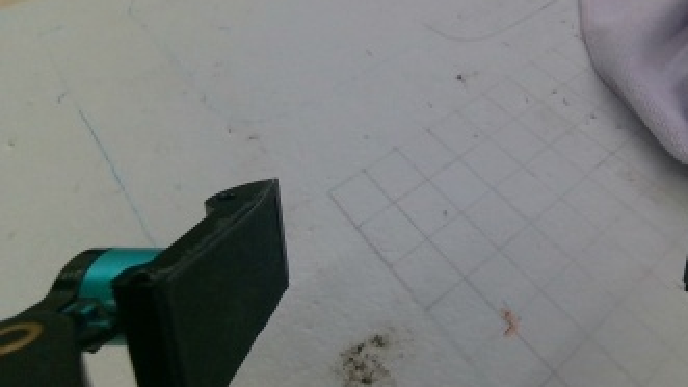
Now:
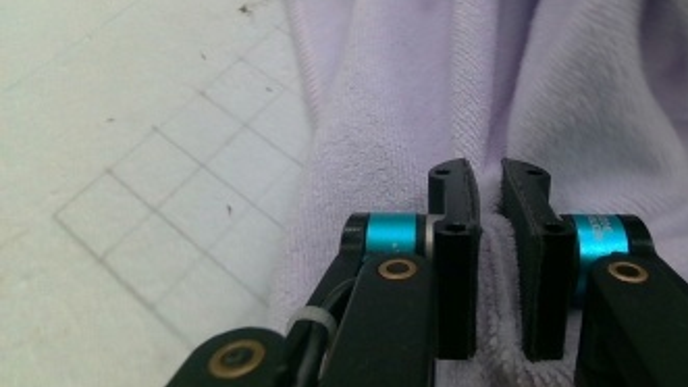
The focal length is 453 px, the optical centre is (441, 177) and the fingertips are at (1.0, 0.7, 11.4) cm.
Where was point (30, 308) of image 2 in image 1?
[312, 249]
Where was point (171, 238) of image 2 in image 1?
[404, 223]
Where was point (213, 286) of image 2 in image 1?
[432, 262]
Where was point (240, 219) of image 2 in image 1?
[451, 221]
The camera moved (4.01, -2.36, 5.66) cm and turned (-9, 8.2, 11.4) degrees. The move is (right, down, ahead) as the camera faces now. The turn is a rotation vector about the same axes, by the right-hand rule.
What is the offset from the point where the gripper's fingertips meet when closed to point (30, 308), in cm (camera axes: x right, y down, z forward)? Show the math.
Match in image 1: (312, 249)
Lens distortion: small
With the camera's turn undone = (312, 249) rotated by (9, -8.2, -11.4) degrees = (252, 211)
Disparity in x = 252 - 30 = 222 px
Pixels from centre = 252 - 441 = -189 px
Depth = (focal length * move right - pixels from centre * move ahead) / disparity = (453 * 4.01 - (-189) * 5.66) / 222 = (1816.53 - (-1069.74)) / 222 = 2886.27 / 222 = 13.0 cm
Right of the camera = (x - centre x) * depth / focal length = (30 - 441) * 13.0 / 453 = -11.8 cm
Down from the camera = (y - centre y) * depth / focal length = (308 - 177) * 13.0 / 453 = 3.8 cm
From the fingertips = (right, down, depth) - fingertips = (-11.8, 3.8, 13.0) - (1.0, 0.7, 11.4) = (-12.8, 3.1, 1.6) cm
Would closing now pinch that exact spot? no
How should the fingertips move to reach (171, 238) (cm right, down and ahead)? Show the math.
Match in image 1: (404, 223)
Lens distortion: small
With the camera's turn undone = (404, 223) rotated by (9, -8.2, -11.4) degrees = (341, 165)
Disparity in x = 341 - 171 = 170 px
Pixels from centre = 341 - 441 = -100 px
Depth = (focal length * move right - pixels from centre * move ahead) / disparity = (453 * 4.01 - (-100) * 5.66) / 170 = (1816.53 - (-566)) / 170 = 2382.53 / 170 = 14.0 cm
Right of the camera = (x - centre x) * depth / focal length = (171 - 441) * 14.0 / 453 = -8.3 cm
Down from the camera = (y - centre y) * depth / focal length = (238 - 177) * 14.0 / 453 = 1.9 cm
From the fingertips = (right, down, depth) - fingertips = (-8.3, 1.9, 14.0) - (1.0, 0.7, 11.4) = (-9.3, 1.2, 2.6) cm
Would closing now pinch that exact spot? no
